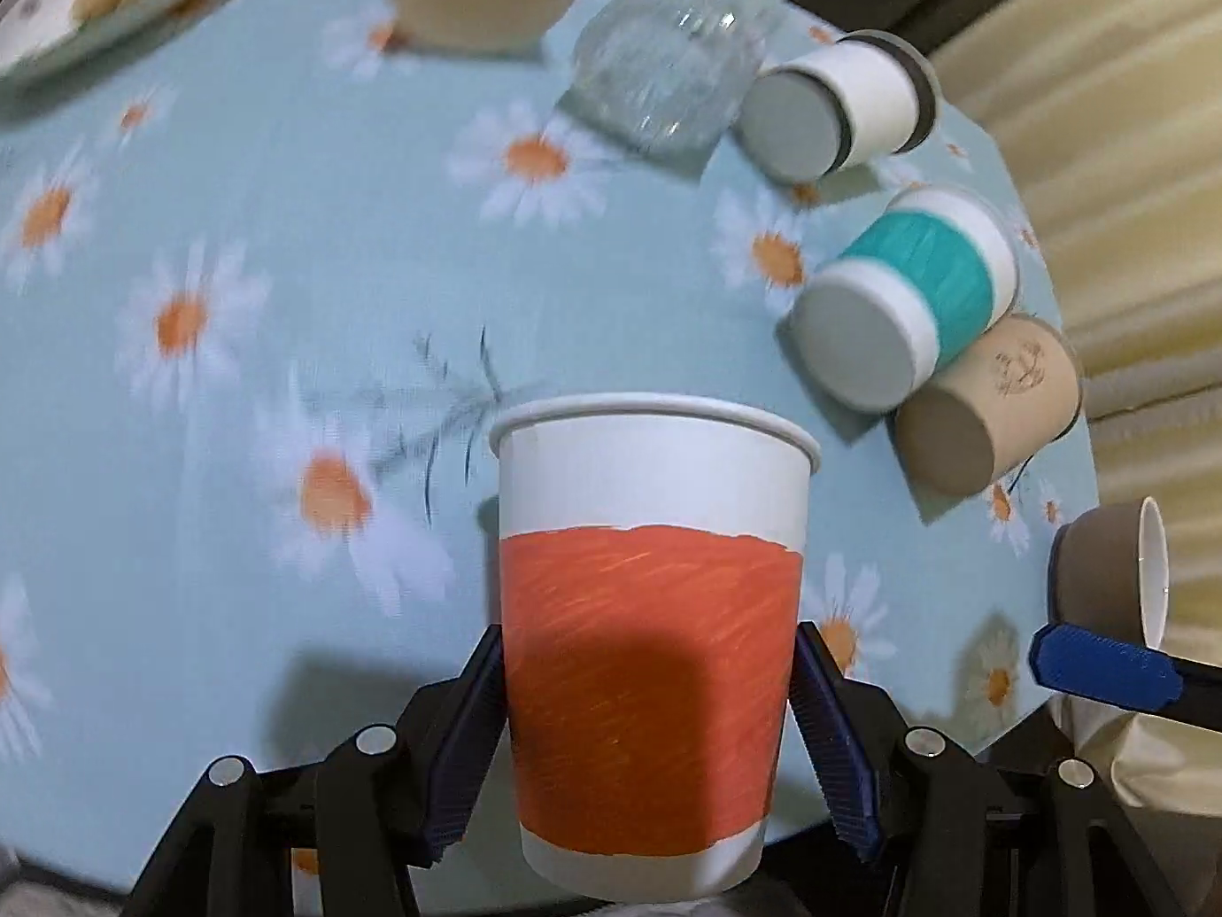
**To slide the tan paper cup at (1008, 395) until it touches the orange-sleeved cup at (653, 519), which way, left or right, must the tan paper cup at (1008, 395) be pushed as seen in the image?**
left

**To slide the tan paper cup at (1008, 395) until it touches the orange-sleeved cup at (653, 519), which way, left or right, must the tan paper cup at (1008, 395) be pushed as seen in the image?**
left

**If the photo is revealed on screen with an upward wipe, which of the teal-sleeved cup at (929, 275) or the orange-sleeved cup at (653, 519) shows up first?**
the orange-sleeved cup

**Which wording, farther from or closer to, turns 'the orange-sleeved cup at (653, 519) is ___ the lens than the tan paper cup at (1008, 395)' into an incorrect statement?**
farther from

